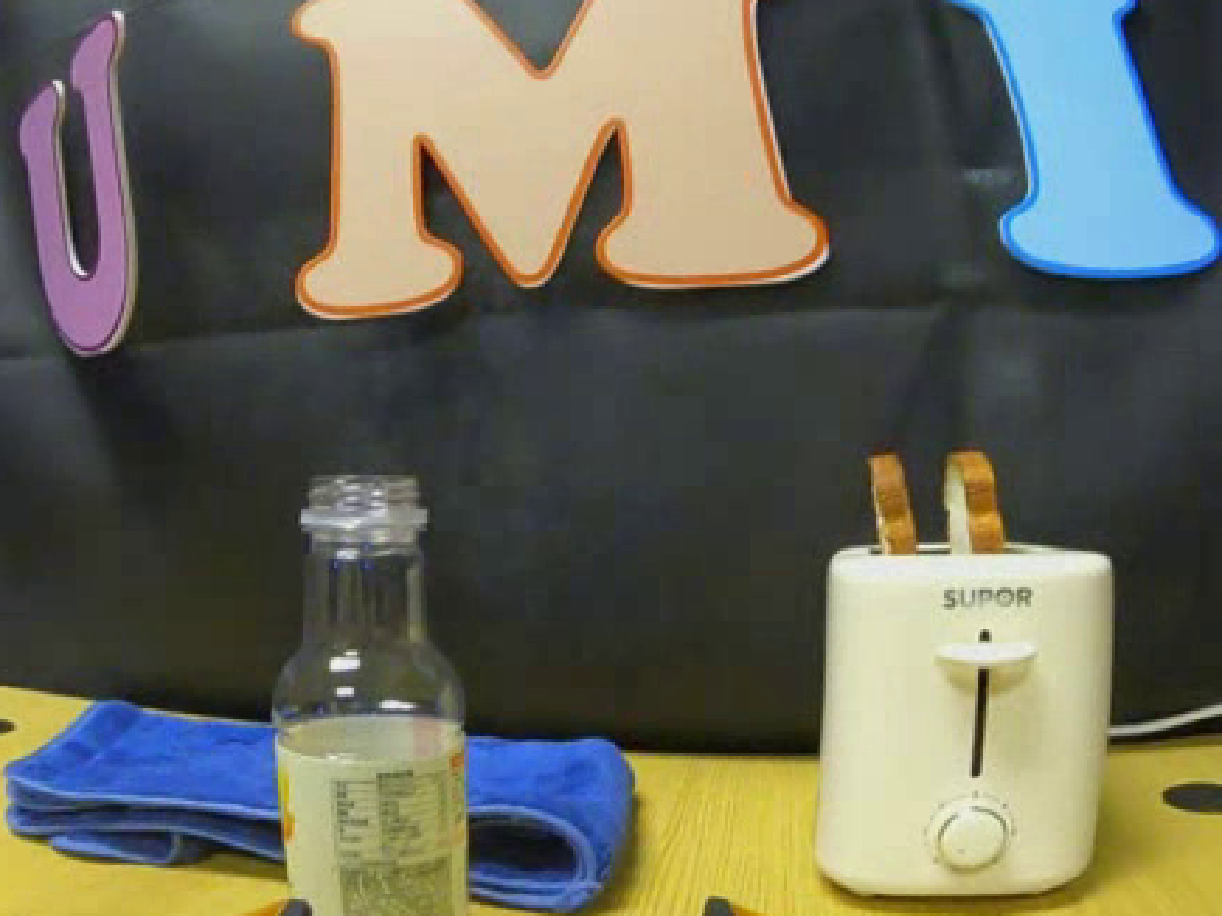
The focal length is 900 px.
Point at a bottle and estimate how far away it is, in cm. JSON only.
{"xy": [369, 687], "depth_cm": 25.9}
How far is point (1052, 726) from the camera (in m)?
0.302
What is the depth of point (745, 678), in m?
0.590
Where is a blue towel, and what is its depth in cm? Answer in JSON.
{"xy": [144, 785], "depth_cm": 39.3}
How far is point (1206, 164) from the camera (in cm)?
44.6
